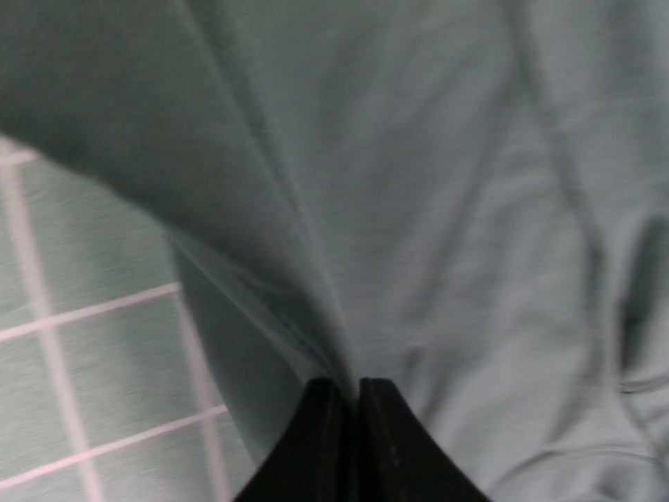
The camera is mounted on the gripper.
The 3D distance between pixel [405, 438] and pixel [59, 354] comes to 13 centimeters.
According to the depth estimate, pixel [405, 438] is 9 centimeters from the camera.
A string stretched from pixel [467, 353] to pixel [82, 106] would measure 15 centimeters.
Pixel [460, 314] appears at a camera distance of 23 centimeters.
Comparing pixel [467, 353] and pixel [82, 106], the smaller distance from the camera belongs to pixel [82, 106].
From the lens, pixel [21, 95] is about 16 centimeters away.
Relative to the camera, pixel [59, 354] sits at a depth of 19 centimeters.
